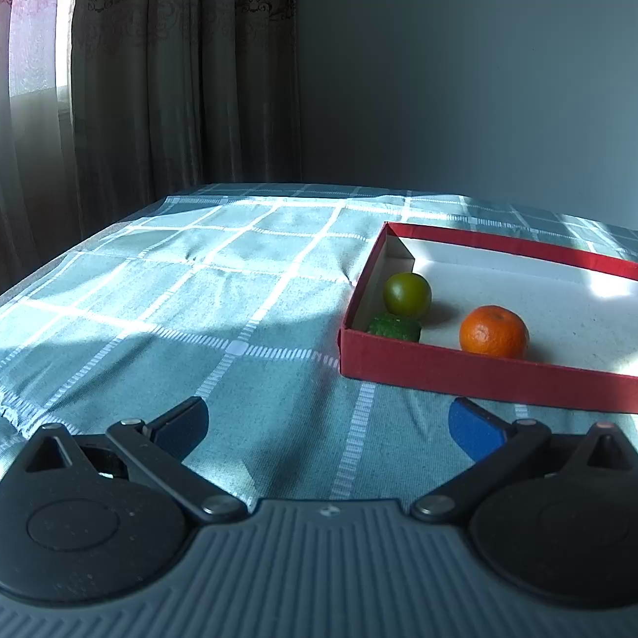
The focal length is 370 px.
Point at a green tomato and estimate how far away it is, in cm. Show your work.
Location: (406, 293)
Edges: (384, 289), (431, 299)
Size in pixels = √((431 - 384)² + (299 - 289)²) = 48 px
Actual size ≈ 3.3 cm
Depth = focal length × actual size / size in pixels = 370 × 3.3 / 48 = 25.4 cm
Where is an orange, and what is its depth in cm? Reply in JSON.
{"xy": [492, 331], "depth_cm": 19.5}
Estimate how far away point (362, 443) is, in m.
0.170
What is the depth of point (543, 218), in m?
0.521
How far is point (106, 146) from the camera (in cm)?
69.8
